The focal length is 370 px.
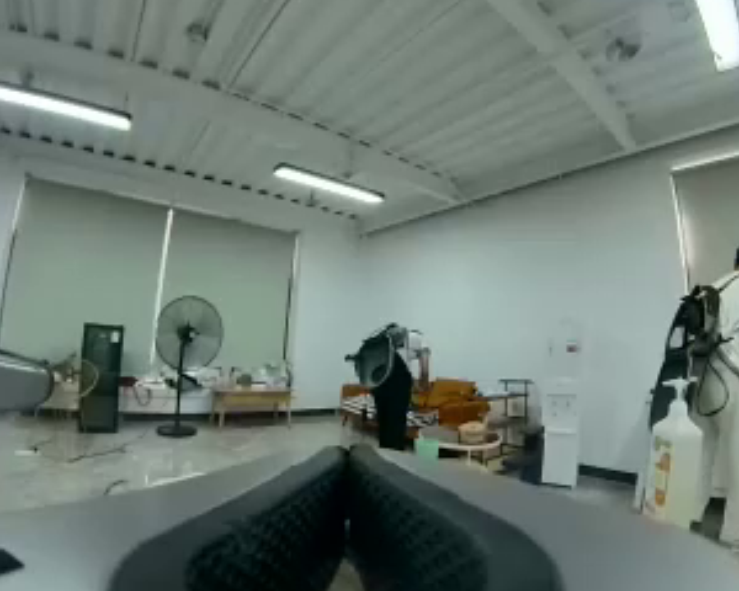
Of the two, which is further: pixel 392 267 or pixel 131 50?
pixel 392 267

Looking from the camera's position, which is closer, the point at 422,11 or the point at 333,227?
the point at 422,11

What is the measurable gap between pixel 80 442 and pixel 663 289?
17.748ft

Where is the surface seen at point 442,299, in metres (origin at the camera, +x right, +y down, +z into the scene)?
(0.911, 0.052, 4.650)

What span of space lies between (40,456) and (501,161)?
511.4cm

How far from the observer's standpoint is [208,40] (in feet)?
6.796

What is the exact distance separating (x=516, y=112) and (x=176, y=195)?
4.085m

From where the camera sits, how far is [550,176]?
3426mm

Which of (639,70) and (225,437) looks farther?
(225,437)

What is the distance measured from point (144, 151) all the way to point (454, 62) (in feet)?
11.541

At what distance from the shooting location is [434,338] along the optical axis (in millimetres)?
4684

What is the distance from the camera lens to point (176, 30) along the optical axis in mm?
1960

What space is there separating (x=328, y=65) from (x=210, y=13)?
885 mm

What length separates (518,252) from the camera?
12.704 ft

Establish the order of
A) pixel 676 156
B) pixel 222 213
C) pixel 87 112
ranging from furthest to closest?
1. pixel 222 213
2. pixel 676 156
3. pixel 87 112

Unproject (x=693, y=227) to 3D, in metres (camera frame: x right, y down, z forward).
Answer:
(2.732, -0.520, 2.569)

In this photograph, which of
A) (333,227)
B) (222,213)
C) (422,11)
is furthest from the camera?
(333,227)

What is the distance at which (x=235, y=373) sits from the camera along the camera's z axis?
15.716 feet

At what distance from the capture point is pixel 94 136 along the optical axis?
3.311 meters

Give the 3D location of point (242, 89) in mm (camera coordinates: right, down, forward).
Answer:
(-1014, -1646, 2637)

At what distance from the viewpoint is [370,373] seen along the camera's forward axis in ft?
9.801

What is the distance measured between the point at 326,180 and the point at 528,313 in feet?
8.057

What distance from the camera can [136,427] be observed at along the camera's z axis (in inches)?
148.62
